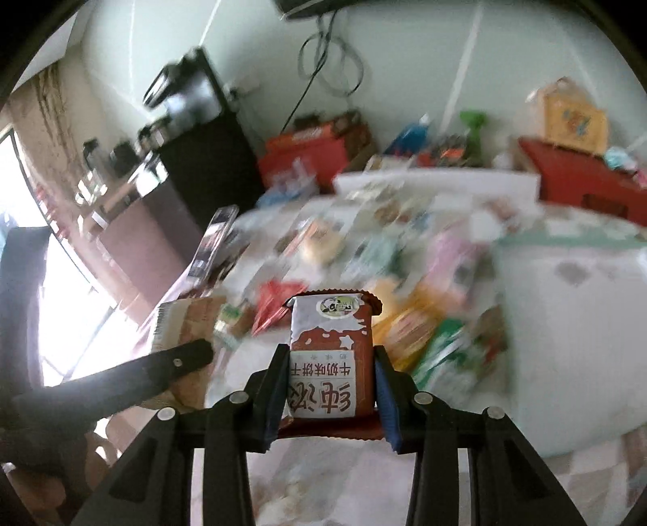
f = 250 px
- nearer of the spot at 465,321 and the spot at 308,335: spot at 308,335
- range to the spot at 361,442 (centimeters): 16.9
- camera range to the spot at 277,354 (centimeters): 10.5
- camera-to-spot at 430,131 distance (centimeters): 57.0
